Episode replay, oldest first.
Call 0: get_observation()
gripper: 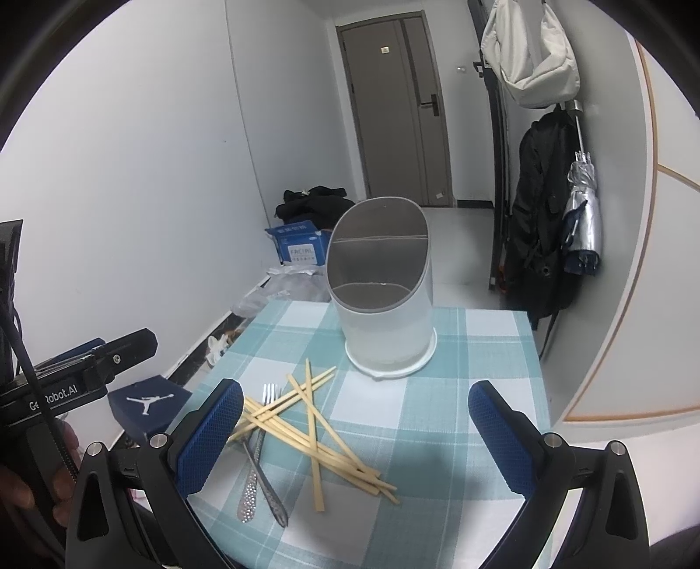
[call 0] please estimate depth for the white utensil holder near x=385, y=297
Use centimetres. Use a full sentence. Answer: In camera coordinates, the white utensil holder near x=385, y=297 has a depth of 25 centimetres.
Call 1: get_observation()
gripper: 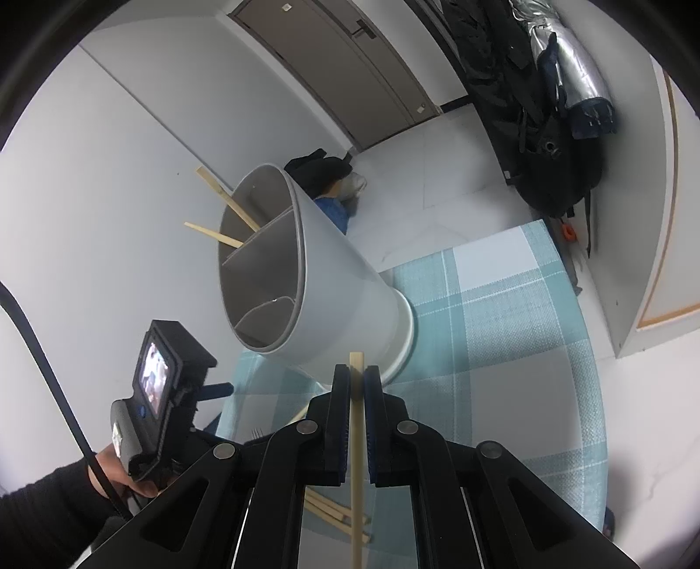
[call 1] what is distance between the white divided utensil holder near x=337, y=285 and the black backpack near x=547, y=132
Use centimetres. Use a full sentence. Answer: Measured point to point, the white divided utensil holder near x=337, y=285 and the black backpack near x=547, y=132 are 34 centimetres apart.
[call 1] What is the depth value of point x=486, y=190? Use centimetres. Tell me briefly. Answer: The camera is separated from point x=486, y=190 by 90 centimetres.
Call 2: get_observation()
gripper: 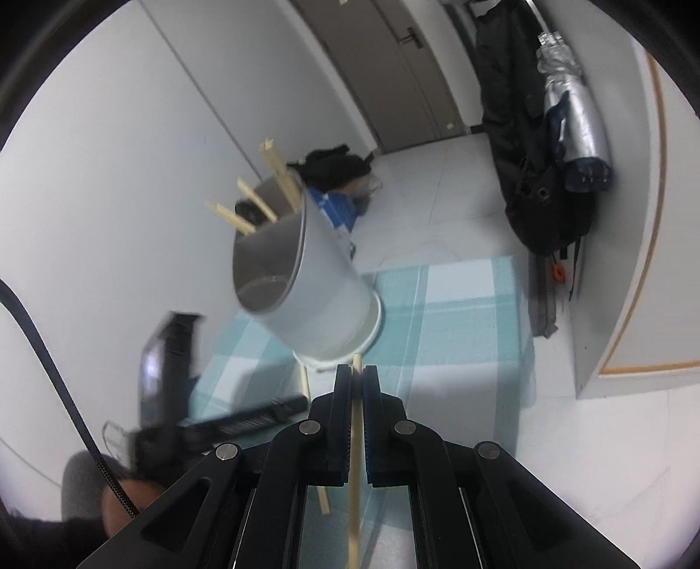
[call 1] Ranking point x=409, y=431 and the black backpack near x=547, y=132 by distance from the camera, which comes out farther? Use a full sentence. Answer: Of point x=409, y=431 and the black backpack near x=547, y=132, the one farther from the camera is the black backpack near x=547, y=132.
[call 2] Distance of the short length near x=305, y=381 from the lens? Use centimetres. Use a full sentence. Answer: The short length near x=305, y=381 has a depth from the camera of 28 centimetres.
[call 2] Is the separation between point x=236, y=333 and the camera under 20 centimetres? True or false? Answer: false
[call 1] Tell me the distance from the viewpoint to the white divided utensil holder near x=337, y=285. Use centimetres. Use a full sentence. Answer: The white divided utensil holder near x=337, y=285 sits 16 centimetres from the camera.
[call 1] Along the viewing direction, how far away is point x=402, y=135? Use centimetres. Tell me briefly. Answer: In camera coordinates, point x=402, y=135 has a depth of 187 centimetres.
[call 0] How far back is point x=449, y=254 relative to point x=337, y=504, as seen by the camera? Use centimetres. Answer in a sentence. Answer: The depth of point x=449, y=254 minus the depth of point x=337, y=504 comes out to 126 centimetres.
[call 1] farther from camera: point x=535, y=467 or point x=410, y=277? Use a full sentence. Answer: Looking at point x=535, y=467 and point x=410, y=277, the one further back is point x=410, y=277.
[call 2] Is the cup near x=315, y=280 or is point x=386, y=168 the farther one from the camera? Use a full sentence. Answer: Given the cup near x=315, y=280 and point x=386, y=168, the farther one from the lens is point x=386, y=168.
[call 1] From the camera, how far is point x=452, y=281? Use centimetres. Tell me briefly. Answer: Point x=452, y=281 sits 24 centimetres from the camera.
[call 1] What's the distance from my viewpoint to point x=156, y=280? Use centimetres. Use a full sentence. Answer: Relative to the camera, point x=156, y=280 sits at a depth of 80 centimetres.
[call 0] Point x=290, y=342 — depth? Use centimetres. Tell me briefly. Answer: The camera is separated from point x=290, y=342 by 38 centimetres.
